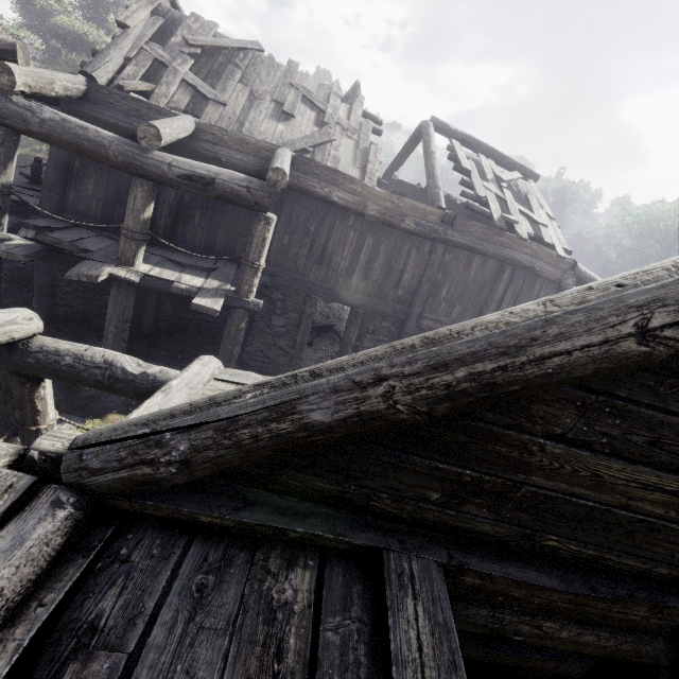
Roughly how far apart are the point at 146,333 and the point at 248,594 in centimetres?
892

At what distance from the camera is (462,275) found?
1030 centimetres

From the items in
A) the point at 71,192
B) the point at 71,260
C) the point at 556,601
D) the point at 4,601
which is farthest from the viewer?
the point at 71,192

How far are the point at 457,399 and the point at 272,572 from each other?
4.99 ft

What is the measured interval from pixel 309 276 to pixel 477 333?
327 inches

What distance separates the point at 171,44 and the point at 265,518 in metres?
12.4

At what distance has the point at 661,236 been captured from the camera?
30719 millimetres

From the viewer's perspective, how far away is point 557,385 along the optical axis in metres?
1.57

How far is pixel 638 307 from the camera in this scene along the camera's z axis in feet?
4.74

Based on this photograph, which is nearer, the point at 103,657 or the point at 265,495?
the point at 103,657

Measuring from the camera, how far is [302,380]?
1.78m

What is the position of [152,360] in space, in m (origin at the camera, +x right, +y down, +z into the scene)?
(-4.62, 0.51, 8.38)

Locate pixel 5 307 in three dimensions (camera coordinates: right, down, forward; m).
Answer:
(-8.76, -0.85, 8.91)

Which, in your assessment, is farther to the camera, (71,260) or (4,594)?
(71,260)

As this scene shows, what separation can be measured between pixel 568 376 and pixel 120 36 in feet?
40.8

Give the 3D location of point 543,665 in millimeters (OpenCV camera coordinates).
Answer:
(1672, 2671, 2779)

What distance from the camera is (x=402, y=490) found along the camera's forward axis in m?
2.19

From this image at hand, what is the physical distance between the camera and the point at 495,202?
10.7m

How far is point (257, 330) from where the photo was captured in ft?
32.7

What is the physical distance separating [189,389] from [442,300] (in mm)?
8646

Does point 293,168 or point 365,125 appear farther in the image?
point 365,125

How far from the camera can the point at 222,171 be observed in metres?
6.40

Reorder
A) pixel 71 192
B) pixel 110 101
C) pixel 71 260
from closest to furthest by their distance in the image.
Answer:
1. pixel 71 260
2. pixel 110 101
3. pixel 71 192
